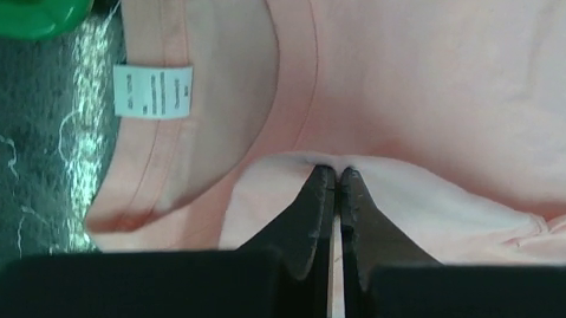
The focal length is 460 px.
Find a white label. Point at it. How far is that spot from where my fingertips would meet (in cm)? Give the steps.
Where the fingertips would meet: pixel (339, 180), depth: about 14.9 cm
White label: pixel (150, 92), depth: about 22.1 cm
Ahead = object depth - fingertip depth = 22.1 - 14.9 = 7.2 cm
Right of the fingertips: about -9.2 cm
Down from the fingertips: about -3.2 cm
Straight-line distance = sqrt(ahead^2 + right^2 + down^2) = sqrt(7.2^2 + (-9.2)^2 + (-3.2)^2) = 12.1 cm
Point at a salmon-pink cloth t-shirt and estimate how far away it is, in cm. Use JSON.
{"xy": [474, 18], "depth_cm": 26.8}
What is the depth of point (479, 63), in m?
0.28
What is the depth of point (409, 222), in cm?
25.9
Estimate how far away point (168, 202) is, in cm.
24.1
